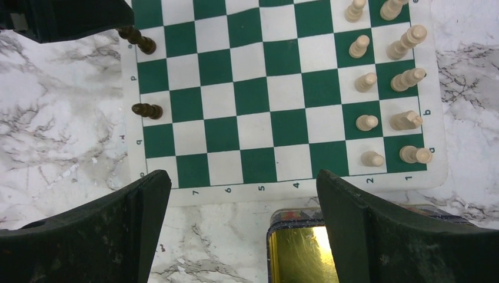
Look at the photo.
Tell me which way, left or right, the TCP should go for the dark pawn @ (149, 111). Left.
I need to line up with the green-and-white checkered board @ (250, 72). How far sideways? 0.5 cm right.
Distance the end effector must still advance to come level with the green-and-white checkered board? Around 15.4 cm.
